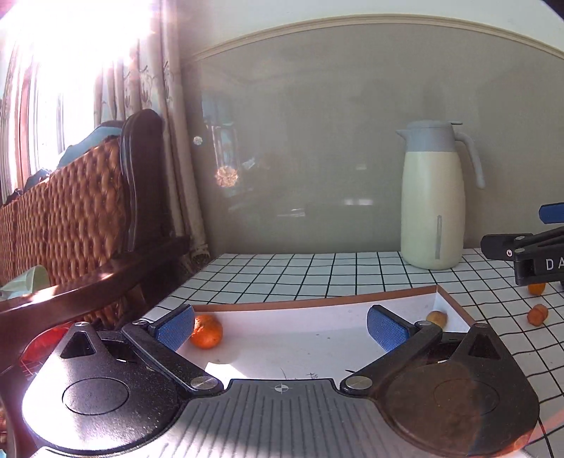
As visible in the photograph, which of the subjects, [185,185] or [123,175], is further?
[185,185]

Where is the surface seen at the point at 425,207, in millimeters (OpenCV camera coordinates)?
(251, -63, 411)

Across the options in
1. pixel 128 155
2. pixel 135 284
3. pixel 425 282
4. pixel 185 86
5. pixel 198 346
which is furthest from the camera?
pixel 185 86

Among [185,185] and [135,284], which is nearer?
[135,284]

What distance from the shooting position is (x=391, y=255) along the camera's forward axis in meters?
0.53

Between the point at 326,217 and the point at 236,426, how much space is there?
579 mm

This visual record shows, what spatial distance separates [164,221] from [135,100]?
14.01 inches

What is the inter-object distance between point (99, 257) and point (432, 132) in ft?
2.46

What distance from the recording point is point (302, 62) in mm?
510

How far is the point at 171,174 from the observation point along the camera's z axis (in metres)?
0.62

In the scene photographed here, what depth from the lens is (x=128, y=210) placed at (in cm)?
52.5

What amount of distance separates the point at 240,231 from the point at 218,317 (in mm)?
380

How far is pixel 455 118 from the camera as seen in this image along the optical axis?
0.45 m

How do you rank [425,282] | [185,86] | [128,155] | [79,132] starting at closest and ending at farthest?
[425,282] < [128,155] < [185,86] < [79,132]

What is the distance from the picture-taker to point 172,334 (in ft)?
0.35

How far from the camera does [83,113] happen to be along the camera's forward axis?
86.8 centimetres

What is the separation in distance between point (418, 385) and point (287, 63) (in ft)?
2.15

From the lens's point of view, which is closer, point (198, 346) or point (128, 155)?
point (198, 346)

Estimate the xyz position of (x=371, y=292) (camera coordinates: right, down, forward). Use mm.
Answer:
(143, 78, 402)

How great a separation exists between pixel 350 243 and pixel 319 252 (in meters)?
0.08

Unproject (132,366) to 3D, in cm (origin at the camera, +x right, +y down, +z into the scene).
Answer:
(-4.4, 3.6, 6.2)

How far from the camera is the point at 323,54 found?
49.0cm

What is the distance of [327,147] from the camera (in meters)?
0.56
